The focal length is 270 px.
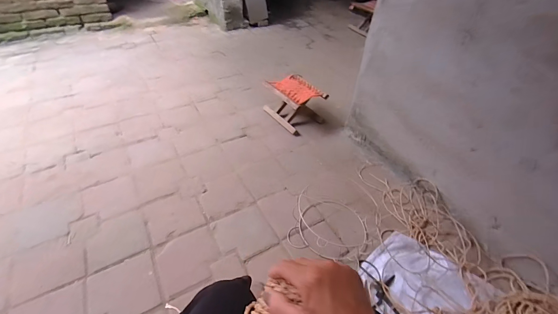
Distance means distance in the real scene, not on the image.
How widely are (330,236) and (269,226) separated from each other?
228 millimetres

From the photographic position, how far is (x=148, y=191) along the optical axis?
1131mm

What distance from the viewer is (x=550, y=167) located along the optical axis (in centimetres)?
77.4

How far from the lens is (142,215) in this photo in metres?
1.042

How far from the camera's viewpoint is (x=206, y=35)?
2.477 m

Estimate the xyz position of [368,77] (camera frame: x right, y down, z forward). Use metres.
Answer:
(0.389, -0.345, 1.185)

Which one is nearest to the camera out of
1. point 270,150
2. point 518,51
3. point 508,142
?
point 518,51

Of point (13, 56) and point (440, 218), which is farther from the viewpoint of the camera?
point (13, 56)

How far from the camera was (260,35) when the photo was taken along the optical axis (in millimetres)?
2528

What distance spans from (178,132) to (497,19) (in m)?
1.343

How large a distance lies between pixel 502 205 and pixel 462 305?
36.3 cm

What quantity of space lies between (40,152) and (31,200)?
328 millimetres

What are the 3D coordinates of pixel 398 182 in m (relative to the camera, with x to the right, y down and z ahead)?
(0.546, 0.115, 1.241)

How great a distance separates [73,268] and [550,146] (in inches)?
58.52

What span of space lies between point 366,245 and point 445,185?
414mm

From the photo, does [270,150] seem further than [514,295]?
Yes

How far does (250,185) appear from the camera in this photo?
1176mm

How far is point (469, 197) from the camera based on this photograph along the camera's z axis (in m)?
1.015

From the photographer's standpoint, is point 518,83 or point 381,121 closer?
point 518,83

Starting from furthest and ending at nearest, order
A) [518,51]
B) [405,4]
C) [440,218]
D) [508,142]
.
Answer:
[440,218]
[405,4]
[508,142]
[518,51]

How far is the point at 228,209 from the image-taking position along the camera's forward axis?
1.071 meters

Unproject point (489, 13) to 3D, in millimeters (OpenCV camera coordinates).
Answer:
(580, -395, 748)

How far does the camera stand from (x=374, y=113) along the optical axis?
1243 millimetres
